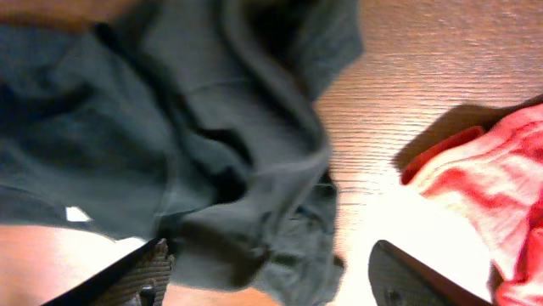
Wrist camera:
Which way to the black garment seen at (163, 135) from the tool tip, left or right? left
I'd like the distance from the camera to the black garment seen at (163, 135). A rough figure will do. 17 cm
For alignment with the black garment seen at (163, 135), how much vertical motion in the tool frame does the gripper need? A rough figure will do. 1 cm up
